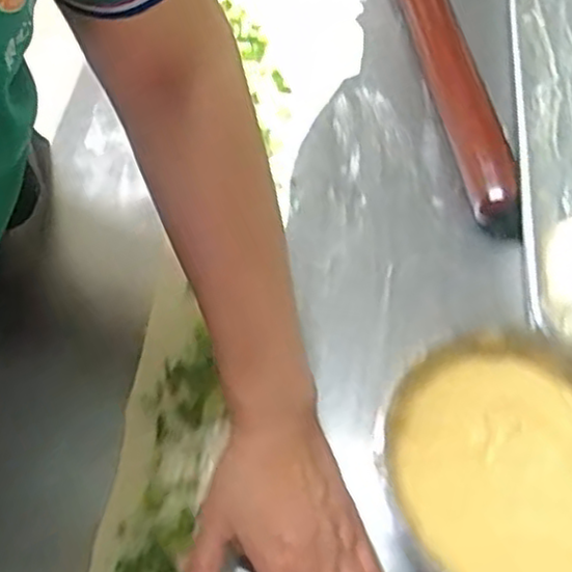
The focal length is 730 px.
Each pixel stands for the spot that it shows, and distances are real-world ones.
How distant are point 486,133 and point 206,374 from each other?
293 mm

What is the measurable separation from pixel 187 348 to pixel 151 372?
3.1 cm

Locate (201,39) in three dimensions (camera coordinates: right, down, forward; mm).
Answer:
(-42, -125, 358)

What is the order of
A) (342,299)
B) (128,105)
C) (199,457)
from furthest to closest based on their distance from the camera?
1. (342,299)
2. (199,457)
3. (128,105)

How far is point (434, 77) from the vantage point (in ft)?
2.087

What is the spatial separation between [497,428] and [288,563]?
0.152 m

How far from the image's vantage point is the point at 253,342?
0.407 metres

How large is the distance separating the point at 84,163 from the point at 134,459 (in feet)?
0.796

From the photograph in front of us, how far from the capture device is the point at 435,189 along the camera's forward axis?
0.605 m

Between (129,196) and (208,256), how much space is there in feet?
0.649

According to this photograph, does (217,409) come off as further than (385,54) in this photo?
No

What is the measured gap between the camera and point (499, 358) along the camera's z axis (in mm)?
490

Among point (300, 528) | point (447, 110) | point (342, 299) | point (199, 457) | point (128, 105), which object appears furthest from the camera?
point (447, 110)

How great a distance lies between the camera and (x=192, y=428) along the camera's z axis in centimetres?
49.3

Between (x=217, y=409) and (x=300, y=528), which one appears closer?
(x=300, y=528)

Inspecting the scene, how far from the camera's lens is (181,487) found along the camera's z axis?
1.566 ft

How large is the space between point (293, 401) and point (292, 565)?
8.8 cm

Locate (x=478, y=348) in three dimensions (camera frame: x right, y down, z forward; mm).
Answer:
(117, 37, 483)

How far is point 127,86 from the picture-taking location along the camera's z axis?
0.369 metres

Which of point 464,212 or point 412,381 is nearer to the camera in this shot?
point 412,381

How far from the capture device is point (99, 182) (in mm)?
573

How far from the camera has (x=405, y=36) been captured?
0.679 metres

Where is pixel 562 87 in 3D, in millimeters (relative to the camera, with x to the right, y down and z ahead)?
(243, -178, 668)
